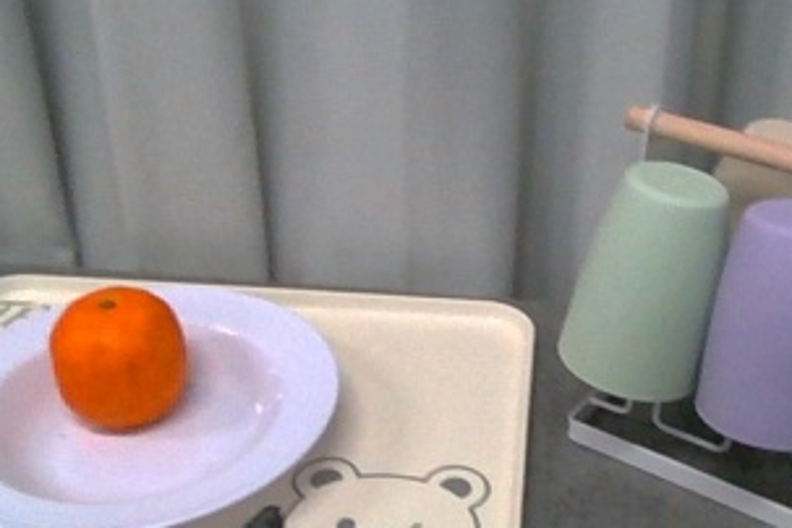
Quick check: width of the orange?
The real-world width of the orange is close to 7 centimetres.
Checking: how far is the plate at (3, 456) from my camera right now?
The plate at (3, 456) is at a depth of 57 centimetres.
